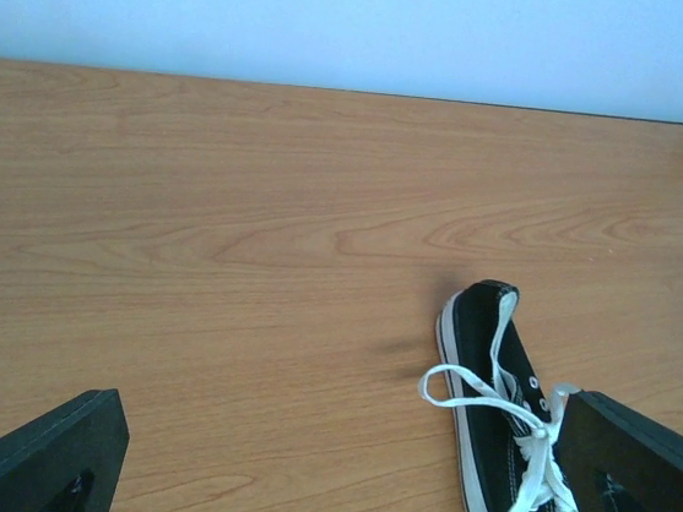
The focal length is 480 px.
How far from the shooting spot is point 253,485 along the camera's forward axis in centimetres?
30.8

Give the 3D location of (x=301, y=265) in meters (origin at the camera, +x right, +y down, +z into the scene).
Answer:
(-0.034, 0.008, 0.401)

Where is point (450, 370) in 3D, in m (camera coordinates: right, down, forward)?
(0.079, 0.083, 0.349)

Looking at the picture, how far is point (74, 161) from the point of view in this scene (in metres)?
0.383

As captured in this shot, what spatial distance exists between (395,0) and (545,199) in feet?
0.890

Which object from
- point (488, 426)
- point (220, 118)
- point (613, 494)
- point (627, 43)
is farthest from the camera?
point (627, 43)

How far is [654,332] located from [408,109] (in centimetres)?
35.3

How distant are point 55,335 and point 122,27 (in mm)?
292

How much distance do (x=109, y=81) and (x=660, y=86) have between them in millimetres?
725

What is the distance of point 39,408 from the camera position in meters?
0.293

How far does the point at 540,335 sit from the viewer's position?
44.4cm

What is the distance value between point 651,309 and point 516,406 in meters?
0.283

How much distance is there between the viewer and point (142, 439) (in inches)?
11.89

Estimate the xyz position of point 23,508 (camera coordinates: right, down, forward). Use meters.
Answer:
(-0.049, 0.039, 0.074)

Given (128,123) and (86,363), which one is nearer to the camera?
(86,363)

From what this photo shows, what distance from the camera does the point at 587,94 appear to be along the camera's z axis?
66.7 cm

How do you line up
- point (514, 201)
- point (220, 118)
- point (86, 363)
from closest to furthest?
point (86, 363), point (220, 118), point (514, 201)

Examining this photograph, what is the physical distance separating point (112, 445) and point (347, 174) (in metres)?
0.392

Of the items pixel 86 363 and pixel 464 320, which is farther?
pixel 464 320

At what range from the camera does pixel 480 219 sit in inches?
19.50

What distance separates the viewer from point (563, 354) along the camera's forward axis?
0.441 meters

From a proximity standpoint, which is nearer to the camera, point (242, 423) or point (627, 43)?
point (242, 423)

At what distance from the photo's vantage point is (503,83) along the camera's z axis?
0.613m
